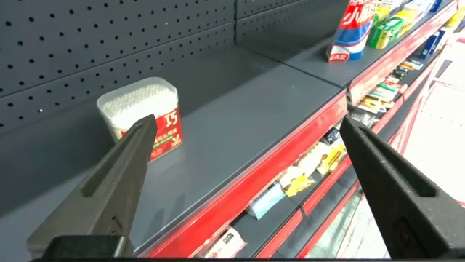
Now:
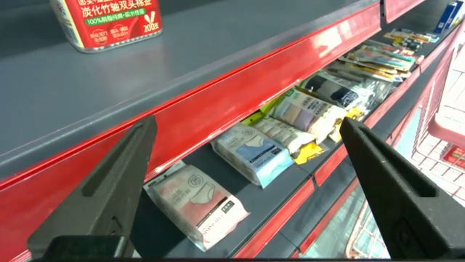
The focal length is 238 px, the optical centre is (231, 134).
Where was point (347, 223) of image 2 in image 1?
[336, 237]
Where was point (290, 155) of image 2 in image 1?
[282, 188]
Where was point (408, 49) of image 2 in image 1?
[394, 77]
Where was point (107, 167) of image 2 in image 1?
on the gripper
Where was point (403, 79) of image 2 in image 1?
[387, 109]
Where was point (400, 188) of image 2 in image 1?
on the gripper
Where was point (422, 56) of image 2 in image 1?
[405, 85]
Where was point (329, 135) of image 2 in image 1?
[317, 168]
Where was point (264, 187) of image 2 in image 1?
[259, 218]
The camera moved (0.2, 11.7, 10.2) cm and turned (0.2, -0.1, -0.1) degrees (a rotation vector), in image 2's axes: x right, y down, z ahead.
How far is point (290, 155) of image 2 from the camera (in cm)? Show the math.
In image 1: (282, 188)
Lens distortion: small
Without the rotation = (282, 188) rotated by (-0.2, 0.1, 0.1) degrees = (282, 189)
Parallax in y = 189 − 155 = 34 px
Pixels from centre = 189 − 134 = 55 px
Depth = (focal length × move down − pixels from centre × move ahead) ÷ parallax = (238 × 11.7 − 55 × 10.2) ÷ 34 = (2784.6 − 561) ÷ 34 = 2223.6 ÷ 34 = 65.4 cm
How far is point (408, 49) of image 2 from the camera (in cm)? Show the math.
In image 1: (394, 77)
Lens distortion: small
Without the rotation = (394, 77) rotated by (-0.2, 0.1, 0.1) degrees = (395, 78)
Parallax in y = 78 − 49 = 29 px
Pixels from centre = 78 − 134 = -56 px
Depth = (focal length × move down − pixels from centre × move ahead) ÷ parallax = (238 × 11.7 − (-56) × 10.2) ÷ 29 = (2784.6 − (-571.2)) ÷ 29 = 3355.8 ÷ 29 = 115.7 cm
